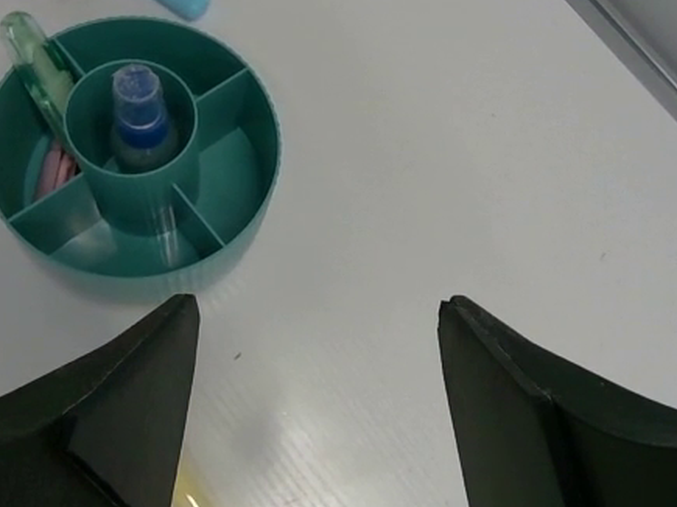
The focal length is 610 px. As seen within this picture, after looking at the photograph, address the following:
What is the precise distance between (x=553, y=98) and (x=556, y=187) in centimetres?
7.7

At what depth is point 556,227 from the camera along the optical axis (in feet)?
1.49

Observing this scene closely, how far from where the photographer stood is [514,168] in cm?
45.9

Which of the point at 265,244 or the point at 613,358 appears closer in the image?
the point at 265,244

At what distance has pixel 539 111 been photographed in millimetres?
478

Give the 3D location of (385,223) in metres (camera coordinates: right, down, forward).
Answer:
(0.032, -0.021, 0.425)

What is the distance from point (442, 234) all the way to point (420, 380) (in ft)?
0.34

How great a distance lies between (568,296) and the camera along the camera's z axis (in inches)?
17.31

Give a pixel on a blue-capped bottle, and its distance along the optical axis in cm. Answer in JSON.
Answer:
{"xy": [137, 109], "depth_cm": 25.0}

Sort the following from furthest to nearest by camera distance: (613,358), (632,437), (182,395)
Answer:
(613,358), (182,395), (632,437)

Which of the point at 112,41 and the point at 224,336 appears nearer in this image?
the point at 112,41

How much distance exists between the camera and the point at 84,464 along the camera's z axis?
0.08 m

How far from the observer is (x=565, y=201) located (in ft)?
1.51

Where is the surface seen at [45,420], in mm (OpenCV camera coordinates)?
(-36, 20, 75)

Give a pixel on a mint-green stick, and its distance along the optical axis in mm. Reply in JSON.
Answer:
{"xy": [35, 64], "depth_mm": 298}

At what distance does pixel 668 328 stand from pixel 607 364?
0.197 feet

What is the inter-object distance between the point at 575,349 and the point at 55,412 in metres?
0.41

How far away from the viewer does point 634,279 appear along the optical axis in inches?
17.92

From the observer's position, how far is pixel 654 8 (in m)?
0.54
